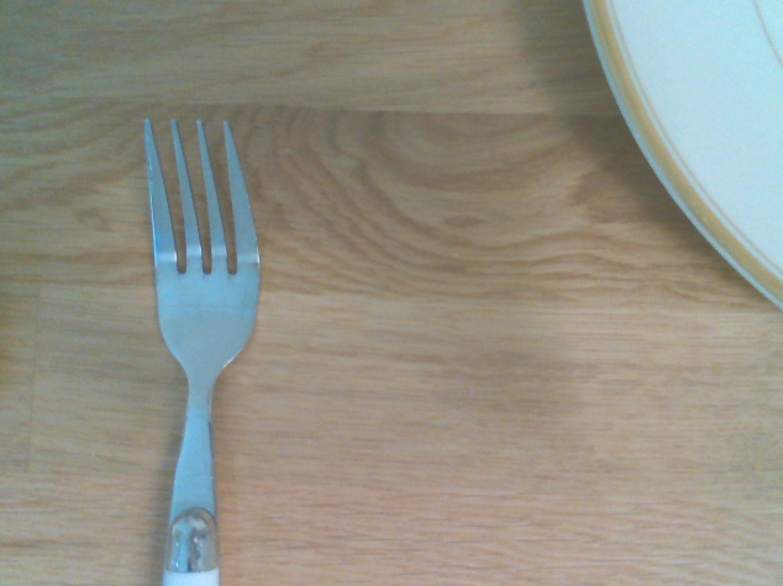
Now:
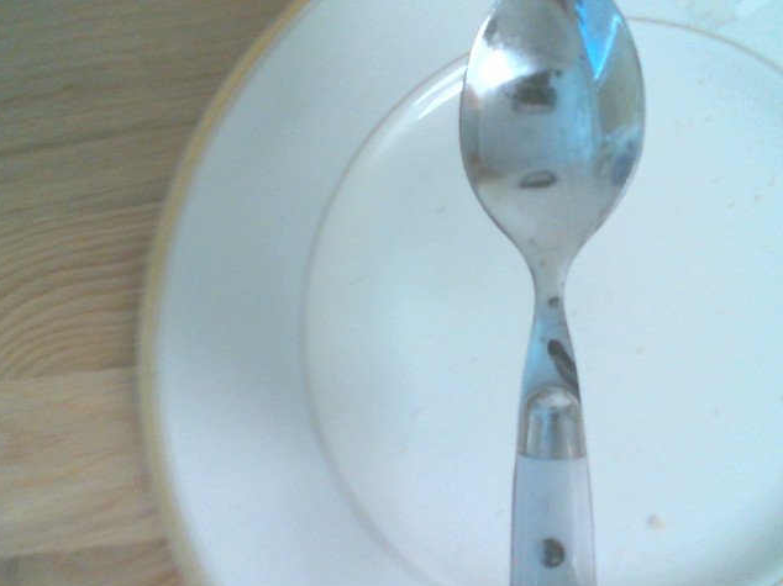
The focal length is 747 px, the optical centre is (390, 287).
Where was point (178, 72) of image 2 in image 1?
out of view
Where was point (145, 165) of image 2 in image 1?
out of view
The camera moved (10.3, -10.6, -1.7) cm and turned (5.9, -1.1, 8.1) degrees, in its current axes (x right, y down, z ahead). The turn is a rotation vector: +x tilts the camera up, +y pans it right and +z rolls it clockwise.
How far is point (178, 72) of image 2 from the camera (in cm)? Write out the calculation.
Same point in image 1: out of view, so can't triangulate
Depth by eye ~ 23.0 cm
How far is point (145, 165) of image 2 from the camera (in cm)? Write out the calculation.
Same point in image 1: out of view, so can't triangulate
Depth by eye ~ 22.8 cm
